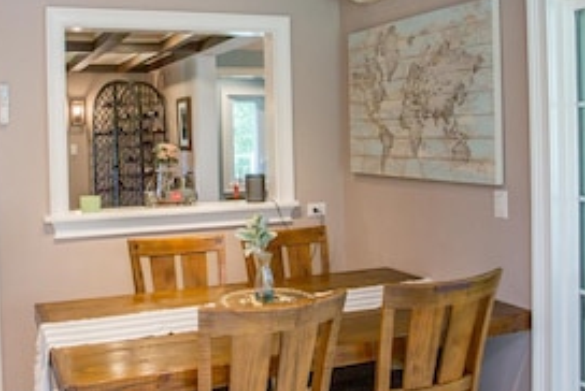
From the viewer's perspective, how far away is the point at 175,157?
15.6ft

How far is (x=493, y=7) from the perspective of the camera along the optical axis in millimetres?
2883

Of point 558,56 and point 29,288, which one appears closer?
point 558,56

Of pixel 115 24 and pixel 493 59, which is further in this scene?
pixel 115 24

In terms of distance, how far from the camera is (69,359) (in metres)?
2.37

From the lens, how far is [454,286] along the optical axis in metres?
2.39

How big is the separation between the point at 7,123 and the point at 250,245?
57.9 inches

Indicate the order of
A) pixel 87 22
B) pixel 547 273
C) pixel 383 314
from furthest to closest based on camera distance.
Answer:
1. pixel 87 22
2. pixel 547 273
3. pixel 383 314

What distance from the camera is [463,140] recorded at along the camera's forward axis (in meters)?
3.09

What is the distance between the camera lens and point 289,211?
4.02 m

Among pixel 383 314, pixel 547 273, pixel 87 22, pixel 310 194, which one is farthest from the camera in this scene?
pixel 310 194

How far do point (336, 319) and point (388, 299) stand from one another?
19 cm

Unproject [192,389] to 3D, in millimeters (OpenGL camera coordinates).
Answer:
(-321, -614, -2277)

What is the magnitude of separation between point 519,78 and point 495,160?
347 millimetres

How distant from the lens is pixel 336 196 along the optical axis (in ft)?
13.5

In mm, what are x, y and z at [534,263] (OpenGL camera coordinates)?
(945, -259, -2835)

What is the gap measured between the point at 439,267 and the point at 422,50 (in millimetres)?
1021

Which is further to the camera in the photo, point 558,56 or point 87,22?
point 87,22

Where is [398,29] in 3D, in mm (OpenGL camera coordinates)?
(521, 824, -3432)

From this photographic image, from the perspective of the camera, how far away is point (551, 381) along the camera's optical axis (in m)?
2.85

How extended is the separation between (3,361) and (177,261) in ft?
3.27

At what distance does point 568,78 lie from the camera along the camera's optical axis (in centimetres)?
273

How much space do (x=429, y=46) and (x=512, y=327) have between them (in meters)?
1.29
